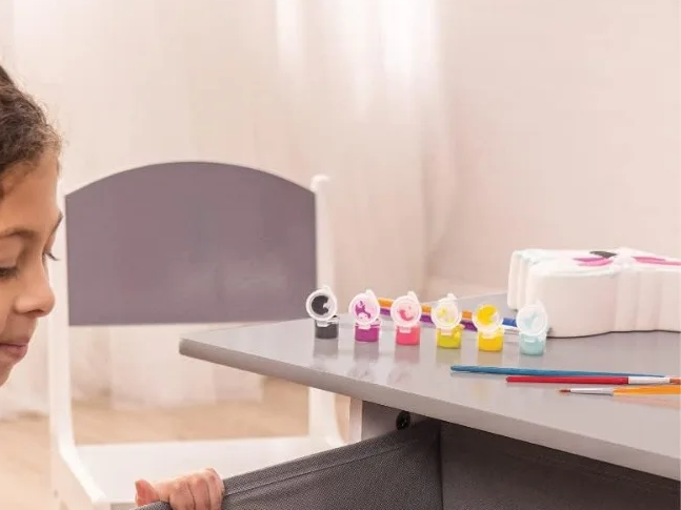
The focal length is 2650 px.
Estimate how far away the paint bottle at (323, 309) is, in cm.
225.6
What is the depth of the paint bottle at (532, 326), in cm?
216.5
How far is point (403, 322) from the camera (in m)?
2.214
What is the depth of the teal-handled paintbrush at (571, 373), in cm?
208.0
